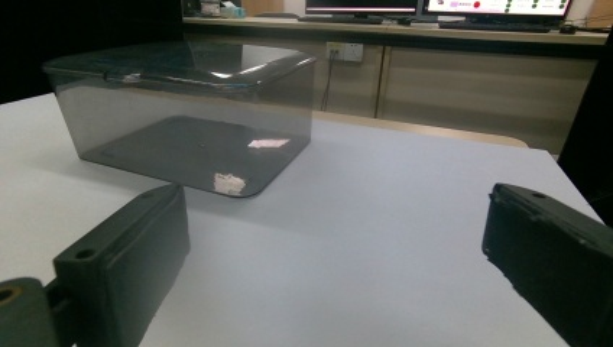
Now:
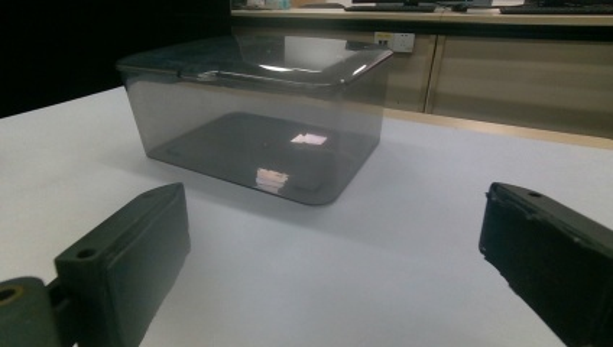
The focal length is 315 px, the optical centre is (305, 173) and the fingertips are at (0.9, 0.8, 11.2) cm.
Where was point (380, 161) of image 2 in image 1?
[310, 158]
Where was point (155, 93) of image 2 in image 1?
[86, 96]
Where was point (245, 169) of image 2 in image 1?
[176, 167]
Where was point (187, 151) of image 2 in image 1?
[121, 152]
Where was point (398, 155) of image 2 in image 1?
[328, 153]
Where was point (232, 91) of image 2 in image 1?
[163, 95]
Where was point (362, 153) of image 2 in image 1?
[291, 151]
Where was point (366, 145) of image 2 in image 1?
[295, 143]
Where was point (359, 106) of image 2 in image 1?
[282, 107]
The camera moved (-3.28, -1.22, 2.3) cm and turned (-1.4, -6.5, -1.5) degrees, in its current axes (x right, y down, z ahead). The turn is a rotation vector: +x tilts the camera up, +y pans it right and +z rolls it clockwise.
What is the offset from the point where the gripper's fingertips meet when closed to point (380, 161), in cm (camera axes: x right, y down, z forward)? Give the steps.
Match in image 1: (310, 158)
Lens distortion: small
Without the rotation = (310, 158) rotated by (1.4, 6.5, 1.5) degrees = (346, 151)
Disparity in x = 346 − 380 = -34 px
Pixels from centre = 346 − 305 = 41 px
Depth = (focal length × move right − pixels from centre × move ahead) ÷ disparity = (315 × (-3.28) − 41 × 2.3) ÷ (-34) = (-1033.2 − 94.3) ÷ (-34) = -1127.5 ÷ (-34) = 33.2 cm
Right of the camera = (x − centre x) × depth ÷ focal length = (380 − 305) × 33.2 ÷ 315 = 7.9 cm
Down from the camera = (y − centre y) × depth ÷ focal length = (161 − 173) × 33.2 ÷ 315 = -1.3 cm
Offset = (right, down, depth) − fingertips = (7.9, -1.3, 33.2) − (0.9, 0.8, 11.2) = (7.0, -2.1, 22.0) cm
Between the fingers? no
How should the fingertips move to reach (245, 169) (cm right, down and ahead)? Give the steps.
Match in image 1: (176, 167)
Lens distortion: small
Without the rotation = (176, 167) rotated by (1.4, 6.5, 1.5) degrees = (216, 157)
Disparity in x = 216 − 245 = -29 px
Pixels from centre = 216 − 305 = -89 px
Depth = (focal length × move right − pixels from centre × move ahead) ÷ disparity = (315 × (-3.28) − (-89) × 2.3) ÷ (-29) = (-1033.2 − (-204.7)) ÷ (-29) = -828.5 ÷ (-29) = 28.6 cm
Right of the camera = (x − centre x) × depth ÷ focal length = (245 − 305) × 28.6 ÷ 315 = -5.4 cm
Down from the camera = (y − centre y) × depth ÷ focal length = (169 − 173) × 28.6 ÷ 315 = -0.4 cm
Offset = (right, down, depth) − fingertips = (-5.4, -0.4, 28.6) − (0.9, 0.8, 11.2) = (-6.3, -1.2, 17.4) cm
Between the fingers? no
